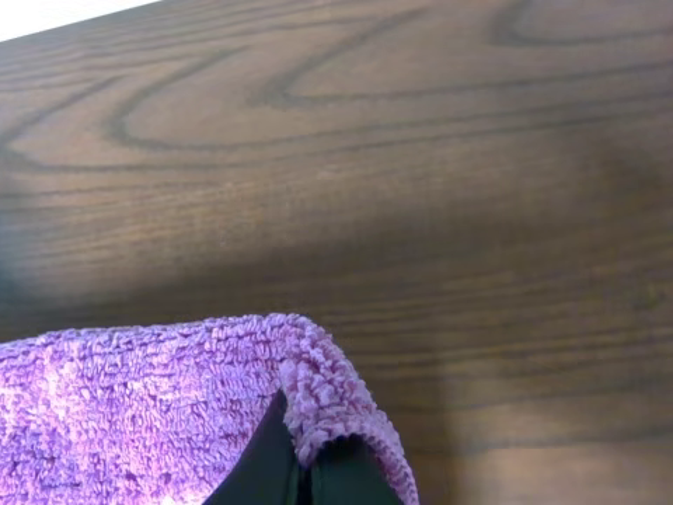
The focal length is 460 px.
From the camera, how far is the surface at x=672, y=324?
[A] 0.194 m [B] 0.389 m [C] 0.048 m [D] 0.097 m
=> A
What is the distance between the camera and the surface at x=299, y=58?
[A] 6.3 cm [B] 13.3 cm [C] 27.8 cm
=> C
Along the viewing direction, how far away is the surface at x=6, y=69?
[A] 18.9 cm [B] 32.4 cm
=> B
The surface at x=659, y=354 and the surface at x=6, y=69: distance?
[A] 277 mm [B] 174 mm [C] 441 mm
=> C
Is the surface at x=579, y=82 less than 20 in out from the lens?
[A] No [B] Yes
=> B
